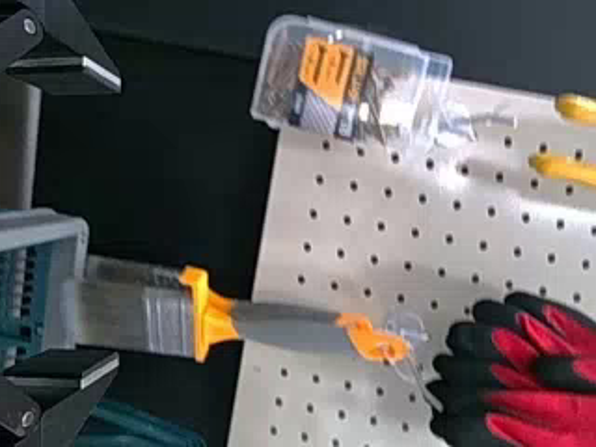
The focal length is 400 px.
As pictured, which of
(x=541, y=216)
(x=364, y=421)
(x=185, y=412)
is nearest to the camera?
(x=541, y=216)

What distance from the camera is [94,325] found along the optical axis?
0.276 metres

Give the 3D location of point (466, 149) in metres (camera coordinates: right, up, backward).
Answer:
(0.138, 0.060, -0.325)

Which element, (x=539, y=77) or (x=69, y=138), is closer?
(x=539, y=77)

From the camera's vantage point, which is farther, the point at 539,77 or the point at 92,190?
the point at 92,190

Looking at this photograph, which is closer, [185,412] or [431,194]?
[431,194]

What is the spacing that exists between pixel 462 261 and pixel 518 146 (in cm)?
10.4

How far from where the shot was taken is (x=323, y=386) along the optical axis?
0.360 m

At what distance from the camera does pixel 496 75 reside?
13.41 inches

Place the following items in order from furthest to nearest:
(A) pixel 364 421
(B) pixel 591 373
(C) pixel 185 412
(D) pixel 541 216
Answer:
(C) pixel 185 412 → (A) pixel 364 421 → (D) pixel 541 216 → (B) pixel 591 373

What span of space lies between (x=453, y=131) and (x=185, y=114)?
0.234m

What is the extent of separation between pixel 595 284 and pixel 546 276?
0.134 feet

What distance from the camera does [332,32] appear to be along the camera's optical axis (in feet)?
0.798

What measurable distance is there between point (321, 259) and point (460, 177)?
0.134 metres

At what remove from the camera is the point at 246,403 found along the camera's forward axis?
367mm

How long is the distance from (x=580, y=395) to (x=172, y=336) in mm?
256

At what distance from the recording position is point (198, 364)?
0.392m

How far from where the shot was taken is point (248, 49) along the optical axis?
1.169 feet

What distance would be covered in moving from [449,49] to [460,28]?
0.064ft

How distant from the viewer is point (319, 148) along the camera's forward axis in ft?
1.096

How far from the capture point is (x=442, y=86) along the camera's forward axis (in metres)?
0.253

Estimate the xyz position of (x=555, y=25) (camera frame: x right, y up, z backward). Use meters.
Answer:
(0.219, 0.168, -0.333)

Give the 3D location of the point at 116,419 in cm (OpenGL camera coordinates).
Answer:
(-13.1, -14.2, -29.2)
